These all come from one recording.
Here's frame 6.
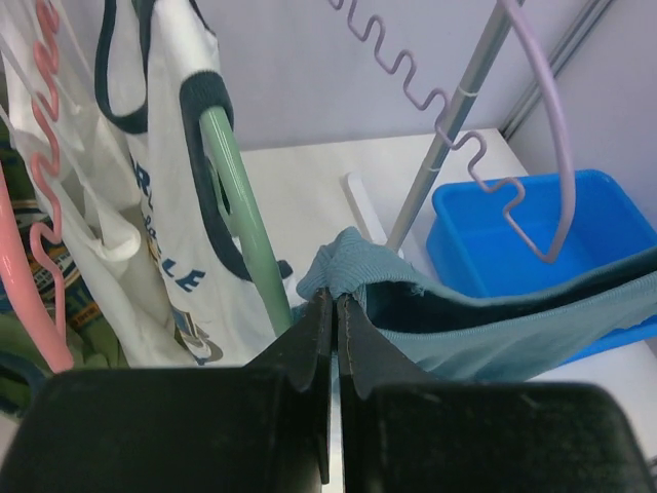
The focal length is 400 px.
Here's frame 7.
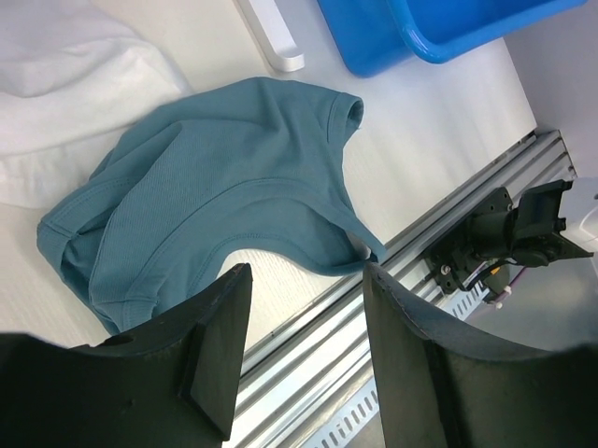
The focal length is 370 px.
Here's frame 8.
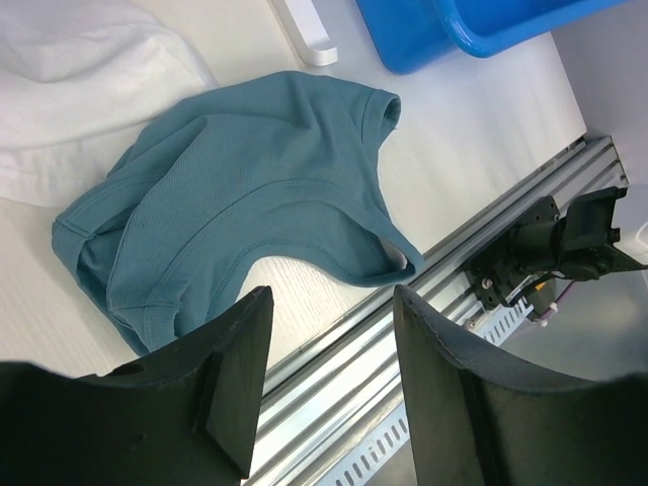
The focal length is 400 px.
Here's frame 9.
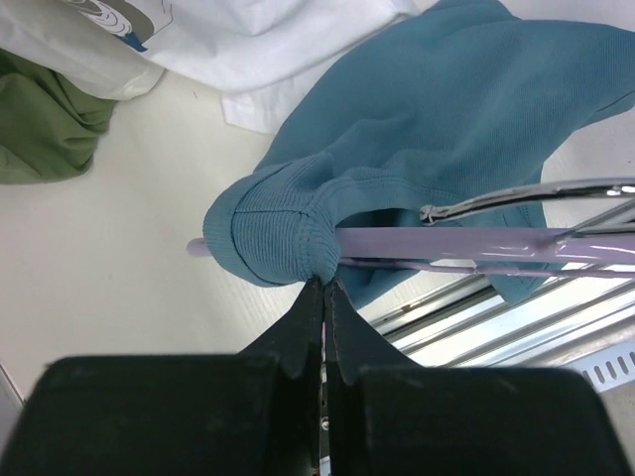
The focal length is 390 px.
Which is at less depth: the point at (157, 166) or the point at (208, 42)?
point at (208, 42)
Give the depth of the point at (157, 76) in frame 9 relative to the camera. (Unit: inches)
14.3
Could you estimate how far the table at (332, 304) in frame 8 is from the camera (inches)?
15.5
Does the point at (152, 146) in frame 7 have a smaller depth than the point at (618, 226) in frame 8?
Yep
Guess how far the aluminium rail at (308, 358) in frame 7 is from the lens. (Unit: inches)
15.3
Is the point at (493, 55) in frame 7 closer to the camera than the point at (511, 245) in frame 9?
Nope
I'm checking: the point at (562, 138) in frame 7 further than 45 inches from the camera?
Nope
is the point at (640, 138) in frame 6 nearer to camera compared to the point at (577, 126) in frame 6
Yep
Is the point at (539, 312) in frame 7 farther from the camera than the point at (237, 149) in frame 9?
Yep
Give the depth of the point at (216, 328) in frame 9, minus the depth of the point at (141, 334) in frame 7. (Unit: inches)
12.9
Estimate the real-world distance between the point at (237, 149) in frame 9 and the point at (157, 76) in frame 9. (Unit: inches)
3.9
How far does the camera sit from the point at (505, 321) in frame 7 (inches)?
21.4
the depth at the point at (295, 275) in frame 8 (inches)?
14.8
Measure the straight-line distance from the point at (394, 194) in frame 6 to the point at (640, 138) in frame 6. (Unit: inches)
17.6
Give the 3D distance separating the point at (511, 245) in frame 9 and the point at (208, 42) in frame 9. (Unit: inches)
11.2
